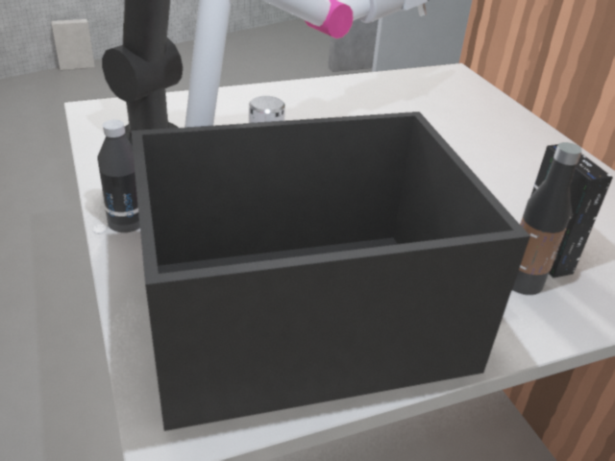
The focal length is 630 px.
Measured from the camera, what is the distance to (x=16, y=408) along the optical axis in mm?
1593

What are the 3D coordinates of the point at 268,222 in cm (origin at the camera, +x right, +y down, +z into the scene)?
(-5.8, -1.2, 93.1)

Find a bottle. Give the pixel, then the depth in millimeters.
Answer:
[547,220], 847 millimeters

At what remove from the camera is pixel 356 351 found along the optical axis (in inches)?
27.87

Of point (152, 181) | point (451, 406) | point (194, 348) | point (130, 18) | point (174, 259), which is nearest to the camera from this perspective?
point (194, 348)

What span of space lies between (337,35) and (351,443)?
1.019 meters

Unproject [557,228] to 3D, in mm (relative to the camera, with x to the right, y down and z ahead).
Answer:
(340, -3, 853)

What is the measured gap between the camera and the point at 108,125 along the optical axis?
90.5cm

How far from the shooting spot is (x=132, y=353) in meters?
0.792

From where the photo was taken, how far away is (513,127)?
1.369 meters

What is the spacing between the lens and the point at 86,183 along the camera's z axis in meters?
1.093

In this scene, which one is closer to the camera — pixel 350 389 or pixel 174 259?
pixel 350 389

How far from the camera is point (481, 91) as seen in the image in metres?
1.513

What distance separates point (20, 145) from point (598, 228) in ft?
7.651

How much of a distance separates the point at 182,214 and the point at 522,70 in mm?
935

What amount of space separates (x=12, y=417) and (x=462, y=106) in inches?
52.60

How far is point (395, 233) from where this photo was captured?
39.57 inches

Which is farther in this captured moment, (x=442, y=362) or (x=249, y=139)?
(x=249, y=139)
